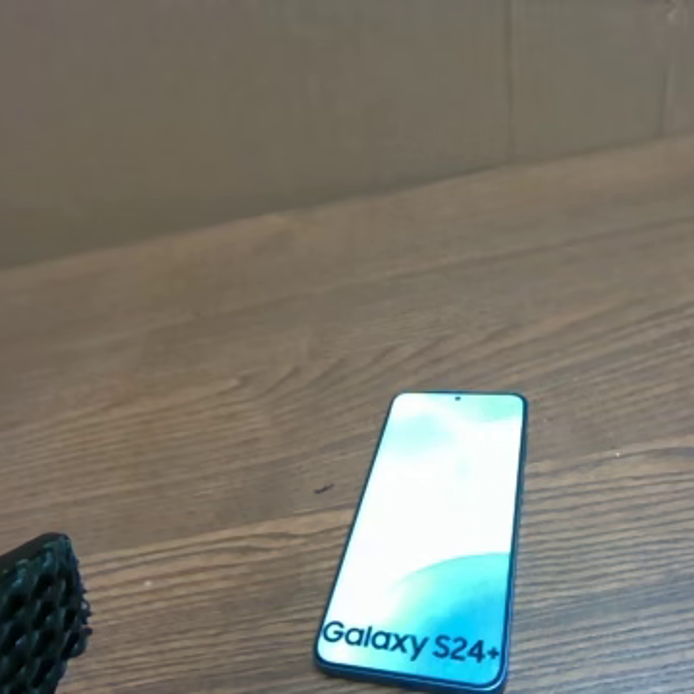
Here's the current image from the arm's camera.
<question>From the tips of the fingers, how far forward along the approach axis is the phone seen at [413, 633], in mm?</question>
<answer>97 millimetres.</answer>
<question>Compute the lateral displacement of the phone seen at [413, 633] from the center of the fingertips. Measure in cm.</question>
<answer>1.1 centimetres to the right.</answer>
